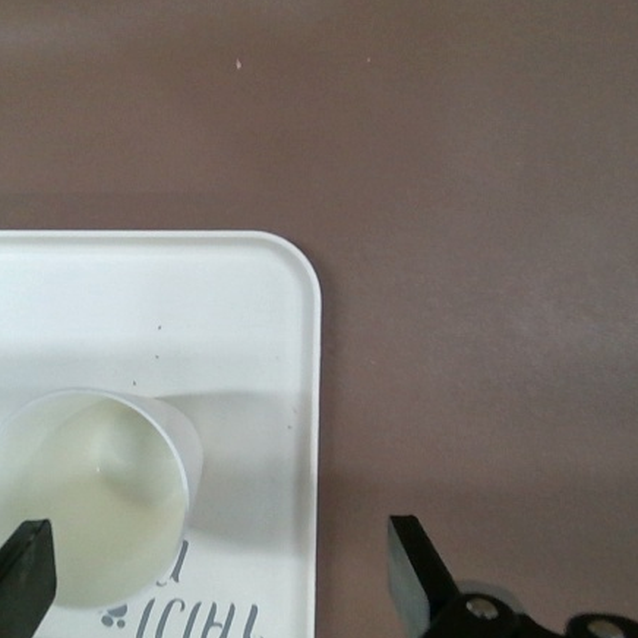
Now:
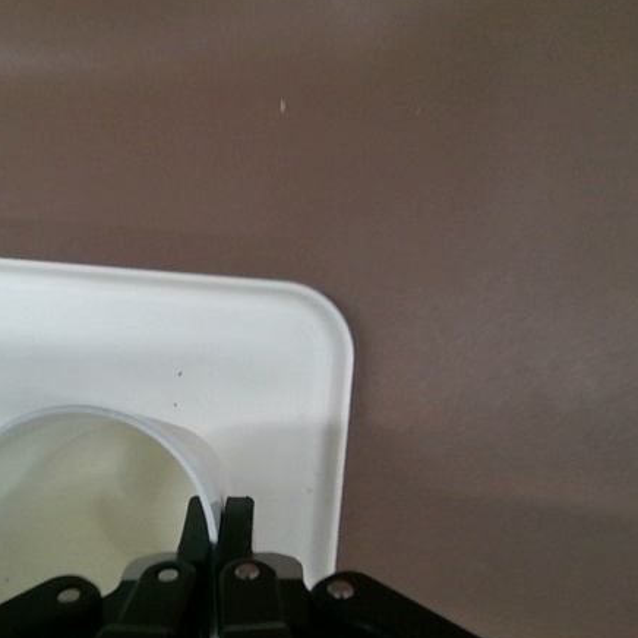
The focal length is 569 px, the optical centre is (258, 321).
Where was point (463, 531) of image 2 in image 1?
[437, 454]
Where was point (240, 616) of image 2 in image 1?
on the gripper
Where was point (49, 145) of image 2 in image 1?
[17, 120]
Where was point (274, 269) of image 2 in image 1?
[241, 222]
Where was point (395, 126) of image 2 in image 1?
[348, 75]
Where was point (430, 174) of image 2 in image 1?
[384, 119]
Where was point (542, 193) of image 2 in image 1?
[492, 129]
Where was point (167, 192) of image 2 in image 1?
[134, 156]
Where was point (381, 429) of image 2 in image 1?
[353, 364]
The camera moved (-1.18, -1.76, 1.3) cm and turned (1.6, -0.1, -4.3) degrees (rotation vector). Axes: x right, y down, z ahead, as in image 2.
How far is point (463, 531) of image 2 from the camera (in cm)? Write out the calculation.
Match in image 1: (437, 454)
Lens distortion: small
Corrected for the turn = (437, 454) rotated by (-1.6, 0.1, 4.3) degrees = (428, 484)
Disparity in y = 484 − 531 = -47 px
Pixels from centre = 484 − 321 = 163 px
Depth = (focal length × move down − pixels from centre × move ahead) ÷ disparity = (569 × (-1.76) − 163 × 1.3) ÷ (-47) = (-1001.44 − 211.9) ÷ (-47) = -1213.34 ÷ (-47) = 25.8 cm
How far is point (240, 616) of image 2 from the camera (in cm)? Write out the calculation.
Match in image 1: it moves with the camera, so can't triangulate
Depth ≈ 9.9 cm
